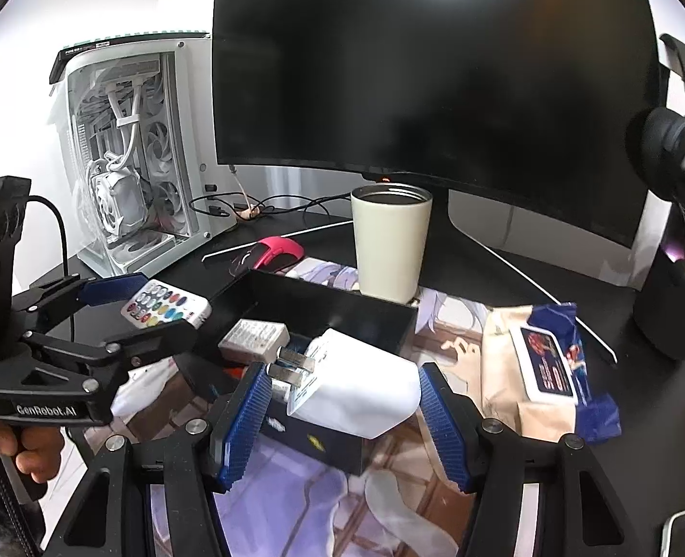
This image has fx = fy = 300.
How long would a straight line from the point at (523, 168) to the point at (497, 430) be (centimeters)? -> 28.1
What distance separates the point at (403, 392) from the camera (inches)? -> 3.9
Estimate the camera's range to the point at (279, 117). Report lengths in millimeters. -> 362
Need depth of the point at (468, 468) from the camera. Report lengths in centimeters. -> 5.8
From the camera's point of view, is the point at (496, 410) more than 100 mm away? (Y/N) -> Y
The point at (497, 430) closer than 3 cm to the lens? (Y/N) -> N
